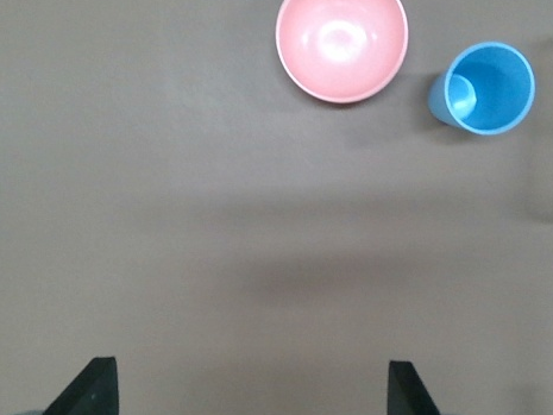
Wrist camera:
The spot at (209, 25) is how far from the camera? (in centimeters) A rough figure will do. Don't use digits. fifty-two centimetres
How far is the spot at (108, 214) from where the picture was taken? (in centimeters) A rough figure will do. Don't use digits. fifty-six centimetres
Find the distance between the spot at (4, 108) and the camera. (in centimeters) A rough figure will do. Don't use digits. fifty-five centimetres
